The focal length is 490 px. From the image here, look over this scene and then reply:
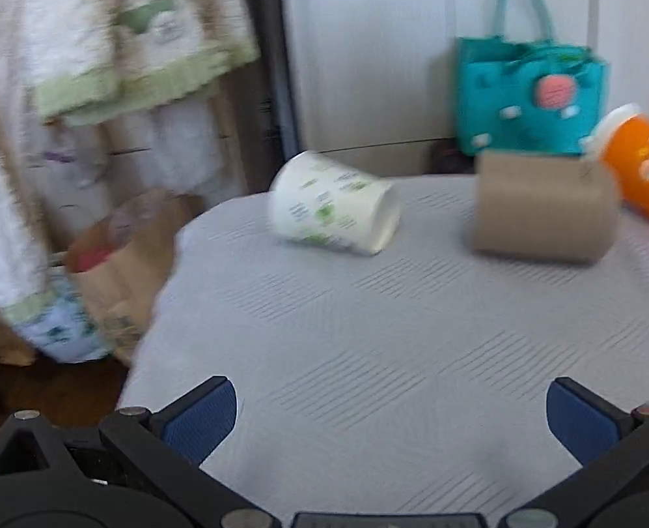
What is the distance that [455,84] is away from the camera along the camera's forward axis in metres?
0.899

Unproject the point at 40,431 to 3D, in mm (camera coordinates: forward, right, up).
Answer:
(84, -60, -34)

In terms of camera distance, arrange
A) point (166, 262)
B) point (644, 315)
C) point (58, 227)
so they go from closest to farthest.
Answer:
point (644, 315) < point (166, 262) < point (58, 227)

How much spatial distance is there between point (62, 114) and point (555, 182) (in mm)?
575

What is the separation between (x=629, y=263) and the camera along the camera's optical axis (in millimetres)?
317

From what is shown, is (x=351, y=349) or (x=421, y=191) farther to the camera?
(x=421, y=191)

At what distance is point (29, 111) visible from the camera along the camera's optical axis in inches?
27.84

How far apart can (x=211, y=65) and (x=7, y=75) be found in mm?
369

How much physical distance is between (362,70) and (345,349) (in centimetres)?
81.4

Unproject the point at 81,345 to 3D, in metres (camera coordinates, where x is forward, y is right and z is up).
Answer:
(1.061, -0.592, -0.192)

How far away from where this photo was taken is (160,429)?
10.2cm

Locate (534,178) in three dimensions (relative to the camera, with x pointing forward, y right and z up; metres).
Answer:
(0.304, 0.140, 0.058)

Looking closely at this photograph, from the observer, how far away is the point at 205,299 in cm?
34.2

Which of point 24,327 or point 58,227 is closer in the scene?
point 24,327

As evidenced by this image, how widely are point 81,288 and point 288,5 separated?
70.9 centimetres

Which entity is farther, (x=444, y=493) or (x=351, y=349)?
(x=351, y=349)

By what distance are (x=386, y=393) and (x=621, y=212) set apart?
29.1cm

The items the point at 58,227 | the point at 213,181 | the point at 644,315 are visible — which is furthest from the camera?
the point at 58,227

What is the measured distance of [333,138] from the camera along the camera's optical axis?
40.84 inches

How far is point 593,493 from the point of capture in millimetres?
58

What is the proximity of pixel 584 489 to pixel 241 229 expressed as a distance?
0.378 m

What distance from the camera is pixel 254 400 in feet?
0.857

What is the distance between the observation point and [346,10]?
891 millimetres
